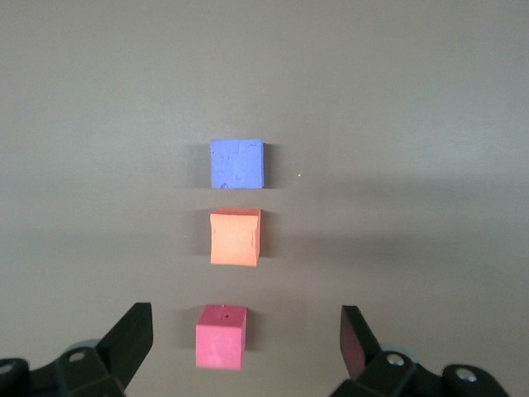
Looking from the bottom of the picture upward, is the purple-blue cube at (237, 164) seen earlier than the red-pink cube at (221, 337)?
Answer: No
In OpenGL-style texture coordinates with v = 0 at the bottom of the image, which has the smaller v, the orange block at (235, 237) or the purple-blue cube at (237, 164)?
Answer: The orange block
